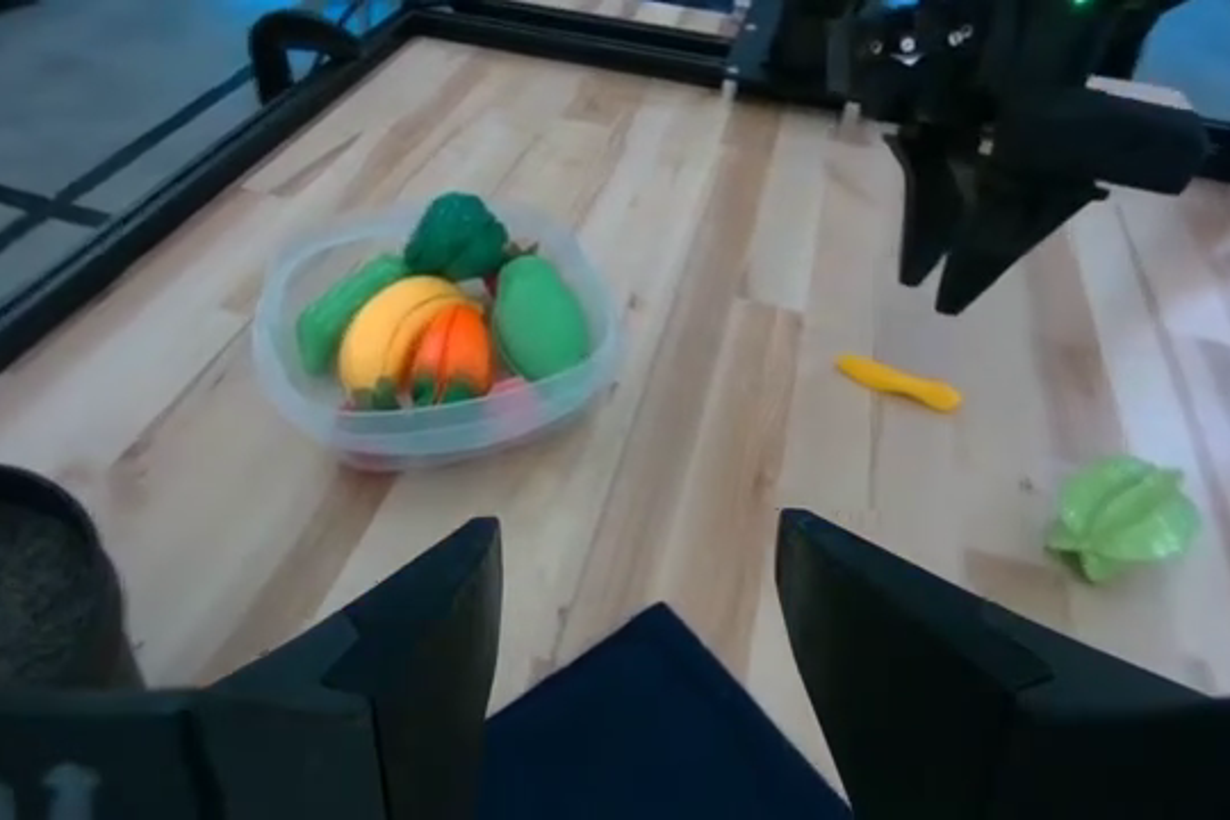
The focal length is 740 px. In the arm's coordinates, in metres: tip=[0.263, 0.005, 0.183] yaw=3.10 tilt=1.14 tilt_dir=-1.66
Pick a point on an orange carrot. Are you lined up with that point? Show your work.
Orange carrot: at (456, 354)
Where the gripper would land if lowered vertically: below the image
Gap right in the image ≈ -0.051 m
Gap up in the image ≈ 0.209 m
Image right, in the arm's axes = (cos(yaw), sin(yaw)) = (cos(3.10), sin(3.10)) = (-0.999, 0.042)
Image up, in the arm's axes = (-sin(yaw), cos(yaw)) = (-0.042, -0.999)
Move = gap right × image right + gap up × image up = -0.051 × (-0.999, 0.042) + 0.209 × (-0.042, -0.999) = (0.042, -0.211) m
Goal = tip + move = (0.263, 0.005) + (0.042, -0.211) = (0.305, -0.206) m
Distance to move = √(0.042² + (-0.211)²) = 0.215 m
Lined up (within 0.02 m)? 0.215 ≥ 0.02, so no
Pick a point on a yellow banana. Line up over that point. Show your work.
Yellow banana: at (402, 326)
Where the gripper would land if lowered vertically: below the image
Gap right in the image ≈ -0.082 m
Gap up in the image ≈ 0.234 m
Image right, in the arm's axes = (cos(yaw), sin(yaw)) = (cos(3.10), sin(3.10)) = (-0.999, 0.042)
Image up, in the arm's axes = (-sin(yaw), cos(yaw)) = (-0.042, -0.999)
Move = gap right × image right + gap up × image up = -0.082 × (-0.999, 0.042) + 0.234 × (-0.042, -0.999) = (0.072, -0.237) m
Goal = tip + move = (0.263, 0.005) + (0.072, -0.237) = (0.335, -0.232) m
Distance to move = √(0.072² + (-0.237)²) = 0.248 m
Already lined up (within 0.02 m)? 0.248 ≥ 0.02, so no
